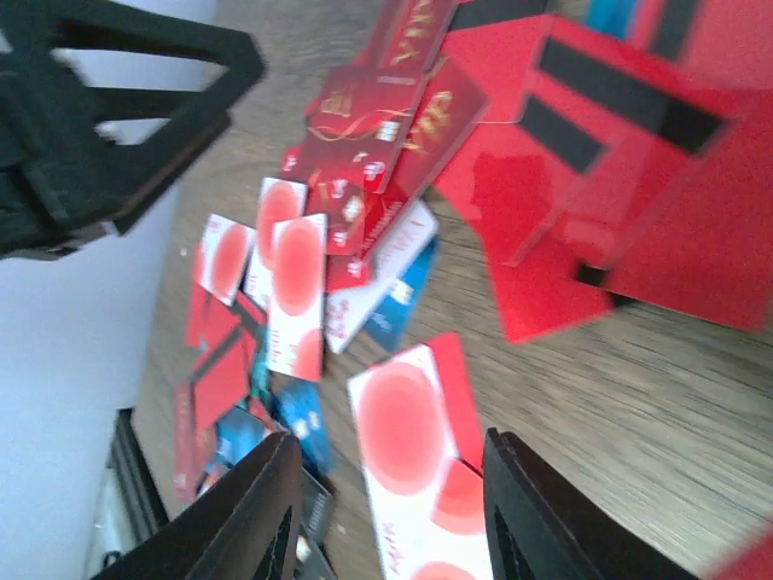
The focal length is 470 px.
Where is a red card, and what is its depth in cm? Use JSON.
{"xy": [452, 105], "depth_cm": 18.3}
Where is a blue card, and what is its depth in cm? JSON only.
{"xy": [388, 323], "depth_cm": 20.6}
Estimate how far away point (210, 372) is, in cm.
33.0
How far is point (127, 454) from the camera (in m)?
0.507
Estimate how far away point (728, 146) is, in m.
0.115
